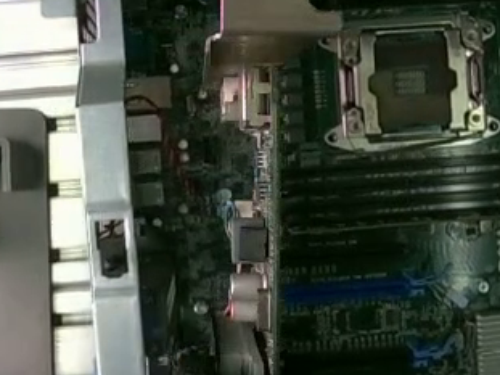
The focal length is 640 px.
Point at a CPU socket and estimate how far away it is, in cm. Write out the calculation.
Location: (409, 71)
Opposite edges: (339, 88), (480, 78)
Size in pixels = sqrt((480 - 339)^2 + (88 - 78)^2) = 141 px
True size: about 8.1 cm
Distance = focal length * true size / size in pixels = 640 * 8.1 / 141 = 36.8 cm
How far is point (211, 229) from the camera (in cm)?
36.6
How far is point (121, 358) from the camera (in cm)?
21.8
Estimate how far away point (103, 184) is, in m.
0.22
